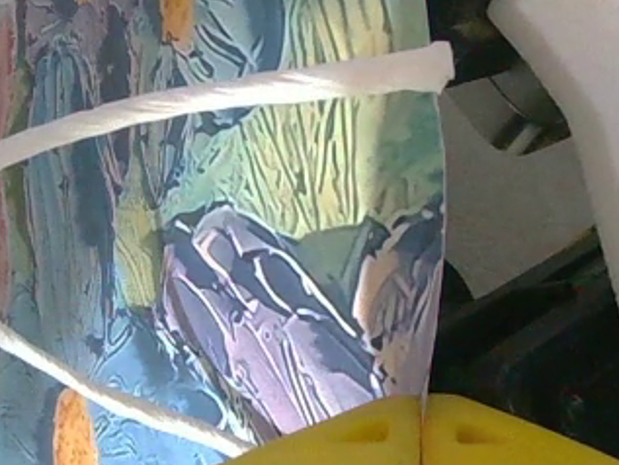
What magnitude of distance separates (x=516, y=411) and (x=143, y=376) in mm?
95

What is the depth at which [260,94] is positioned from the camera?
0.109m

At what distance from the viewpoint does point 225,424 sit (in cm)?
13.8

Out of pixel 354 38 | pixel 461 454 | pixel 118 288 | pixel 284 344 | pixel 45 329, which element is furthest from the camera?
pixel 45 329

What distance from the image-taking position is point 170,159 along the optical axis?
14.3 cm

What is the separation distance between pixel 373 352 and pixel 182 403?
0.062 m

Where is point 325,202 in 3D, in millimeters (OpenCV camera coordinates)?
(2, -4, 106)

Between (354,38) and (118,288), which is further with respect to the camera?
(118,288)

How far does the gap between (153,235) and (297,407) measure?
5.3cm

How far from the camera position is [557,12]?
0.342 ft

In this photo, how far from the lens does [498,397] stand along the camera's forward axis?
0.092 meters

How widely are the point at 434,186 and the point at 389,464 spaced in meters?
0.033

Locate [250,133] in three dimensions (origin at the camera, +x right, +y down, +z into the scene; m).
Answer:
(-0.009, -0.015, 0.118)

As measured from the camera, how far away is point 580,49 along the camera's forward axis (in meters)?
0.104

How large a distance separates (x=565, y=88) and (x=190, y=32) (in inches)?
2.59

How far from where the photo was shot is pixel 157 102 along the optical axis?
124 millimetres

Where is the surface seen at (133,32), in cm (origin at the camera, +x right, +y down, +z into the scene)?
(-3.6, -4.1, 15.9)

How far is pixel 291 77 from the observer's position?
10.4 cm

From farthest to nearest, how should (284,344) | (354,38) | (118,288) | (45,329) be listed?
1. (45,329)
2. (118,288)
3. (284,344)
4. (354,38)

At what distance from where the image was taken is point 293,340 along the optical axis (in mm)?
115

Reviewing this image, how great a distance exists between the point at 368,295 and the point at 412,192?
1.6 centimetres

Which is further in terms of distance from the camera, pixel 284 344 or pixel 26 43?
pixel 26 43
